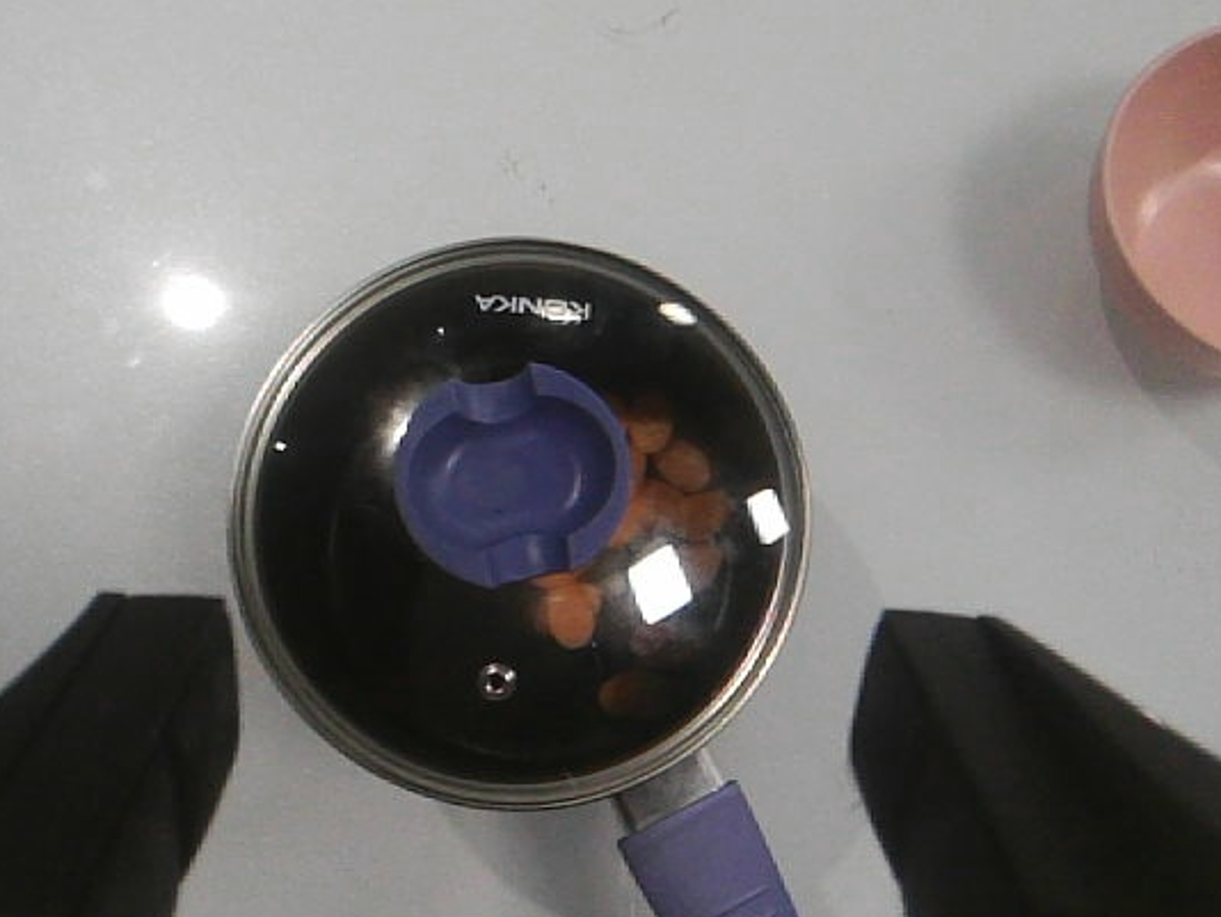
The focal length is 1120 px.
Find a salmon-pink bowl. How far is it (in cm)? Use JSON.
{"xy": [1180, 188], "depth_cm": 43.9}
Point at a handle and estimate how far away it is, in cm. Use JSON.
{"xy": [703, 863], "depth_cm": 31.1}
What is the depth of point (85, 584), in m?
0.413
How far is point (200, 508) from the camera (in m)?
0.418
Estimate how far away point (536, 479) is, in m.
0.282
